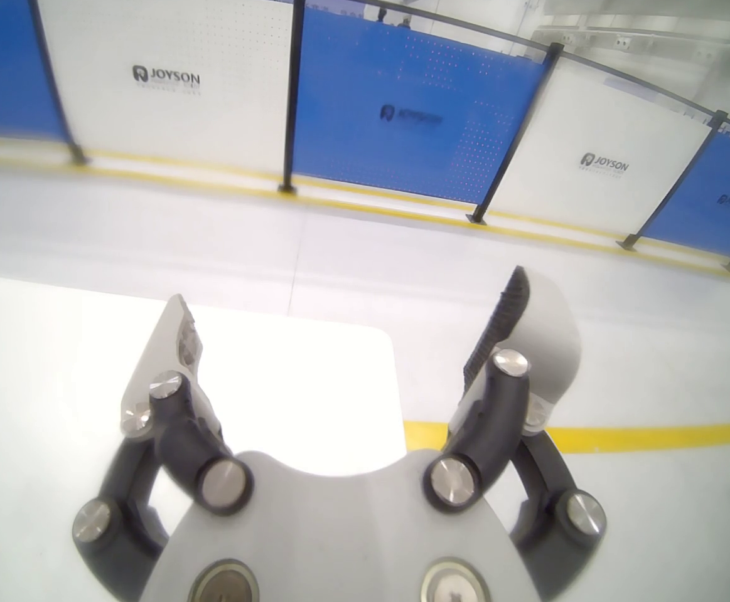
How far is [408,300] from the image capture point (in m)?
1.521

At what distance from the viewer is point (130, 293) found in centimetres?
121.2

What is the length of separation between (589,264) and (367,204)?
164.0cm

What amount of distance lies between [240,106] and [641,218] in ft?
10.498

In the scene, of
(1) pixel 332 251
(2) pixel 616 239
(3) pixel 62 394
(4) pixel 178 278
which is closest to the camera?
(3) pixel 62 394

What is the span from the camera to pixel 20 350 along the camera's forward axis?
1.135 ft

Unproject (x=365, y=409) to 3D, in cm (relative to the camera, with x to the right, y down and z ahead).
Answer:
(-0.1, 14.4, 40.9)

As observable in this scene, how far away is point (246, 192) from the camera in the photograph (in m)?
1.924

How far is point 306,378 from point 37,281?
5.029 ft

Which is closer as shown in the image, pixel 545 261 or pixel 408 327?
pixel 408 327

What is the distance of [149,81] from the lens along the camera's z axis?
1.599m

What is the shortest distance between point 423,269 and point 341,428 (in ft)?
4.623

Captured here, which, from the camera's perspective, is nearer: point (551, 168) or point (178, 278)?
point (178, 278)

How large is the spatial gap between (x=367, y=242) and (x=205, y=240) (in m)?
0.892

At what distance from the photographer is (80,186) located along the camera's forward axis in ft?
5.396

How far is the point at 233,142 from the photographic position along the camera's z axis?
1884 millimetres

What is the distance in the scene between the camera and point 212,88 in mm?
1656

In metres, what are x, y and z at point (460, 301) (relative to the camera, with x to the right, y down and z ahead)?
(0.490, 0.006, 1.593)

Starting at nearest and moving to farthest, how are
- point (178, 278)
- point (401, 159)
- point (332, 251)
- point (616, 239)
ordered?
point (178, 278) → point (332, 251) → point (401, 159) → point (616, 239)

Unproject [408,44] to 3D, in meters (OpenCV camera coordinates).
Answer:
(0.249, -1.428, 1.570)

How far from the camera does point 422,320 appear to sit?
144.4cm

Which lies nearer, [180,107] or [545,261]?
[180,107]

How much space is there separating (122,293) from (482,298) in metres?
1.712
